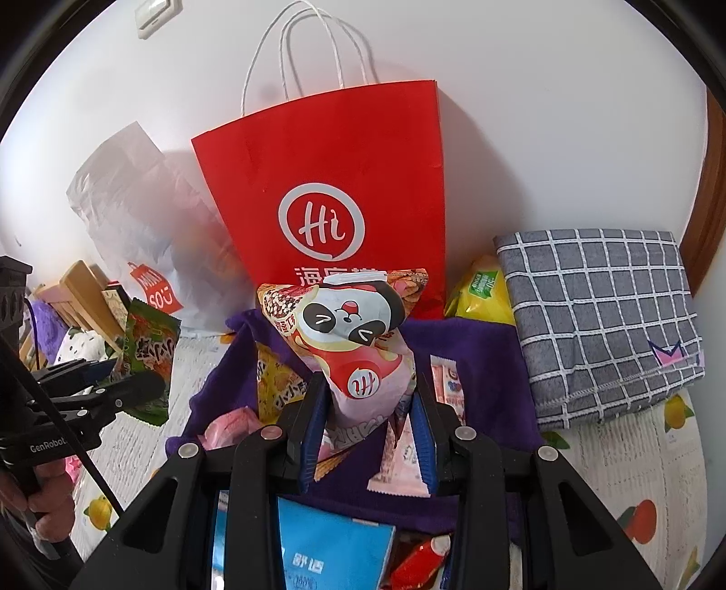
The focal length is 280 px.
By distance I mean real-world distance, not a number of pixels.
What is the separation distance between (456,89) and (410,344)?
286 millimetres

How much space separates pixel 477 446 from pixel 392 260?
0.208 meters

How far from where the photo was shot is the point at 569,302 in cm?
25.7

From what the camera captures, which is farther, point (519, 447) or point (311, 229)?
point (311, 229)

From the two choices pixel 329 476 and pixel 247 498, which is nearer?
pixel 247 498

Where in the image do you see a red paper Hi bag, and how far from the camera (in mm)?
(336, 191), 218 mm

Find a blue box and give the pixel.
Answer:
[331,558]

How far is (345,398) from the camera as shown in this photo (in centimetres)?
9.6

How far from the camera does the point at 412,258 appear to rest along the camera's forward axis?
25.4 cm

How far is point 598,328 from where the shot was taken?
0.236m

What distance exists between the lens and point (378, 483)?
7.99 inches

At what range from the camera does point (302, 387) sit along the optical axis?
0.271 meters

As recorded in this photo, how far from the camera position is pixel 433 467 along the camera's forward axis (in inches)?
2.75

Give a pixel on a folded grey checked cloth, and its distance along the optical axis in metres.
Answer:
(599,318), 0.241 metres

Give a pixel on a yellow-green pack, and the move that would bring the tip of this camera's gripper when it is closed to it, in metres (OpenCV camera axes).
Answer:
(481, 295), offset (0.125, -0.052, 0.167)

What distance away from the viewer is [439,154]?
0.605 ft

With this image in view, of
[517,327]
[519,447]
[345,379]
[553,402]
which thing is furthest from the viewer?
[517,327]

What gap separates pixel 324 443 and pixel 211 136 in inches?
10.22

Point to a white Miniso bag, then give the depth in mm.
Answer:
[136,227], 225 mm

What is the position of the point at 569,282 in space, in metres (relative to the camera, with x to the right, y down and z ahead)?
(0.234, -0.031, 0.265)

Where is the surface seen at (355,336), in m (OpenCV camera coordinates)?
(-0.005, 0.010, 0.103)

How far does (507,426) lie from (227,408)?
29.3 centimetres

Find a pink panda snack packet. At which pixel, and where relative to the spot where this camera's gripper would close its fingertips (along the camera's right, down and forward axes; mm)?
(359, 345), offset (-5, -23, -28)
